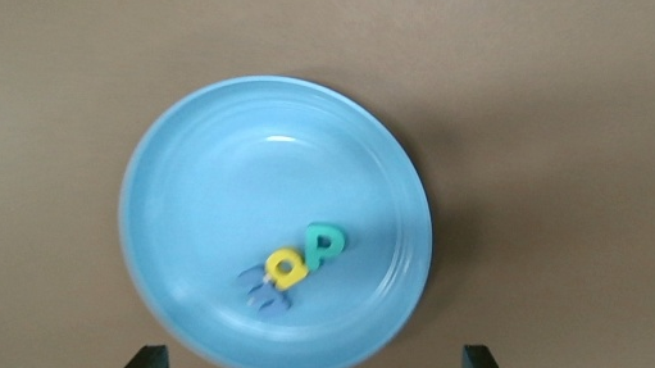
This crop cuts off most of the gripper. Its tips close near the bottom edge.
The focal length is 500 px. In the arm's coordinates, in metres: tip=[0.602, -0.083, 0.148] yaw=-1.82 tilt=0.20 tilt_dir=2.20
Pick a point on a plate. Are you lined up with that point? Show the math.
Plate: at (192, 176)
Where the gripper would land: (364, 207)
Error right in the image ≈ -0.112 m
Error up in the image ≈ 0.019 m
Image right, in the arm's axes = (cos(yaw), sin(yaw)) = (cos(-1.82), sin(-1.82)) = (-0.247, -0.969)
Image up, in the arm's axes = (-sin(yaw), cos(yaw)) = (0.969, -0.247)
Move = error right · image right + error up · image up = -0.112 · (-0.247, -0.969) + 0.019 · (0.969, -0.247) = (0.046, 0.104) m
New position = tip + move = (0.602, -0.083) + (0.046, 0.104) = (0.648, 0.021) m
Length of the move = √(0.046² + 0.104²) = 0.114 m
Lined up (within 0.02 m)? 0.114 ≥ 0.02, so no
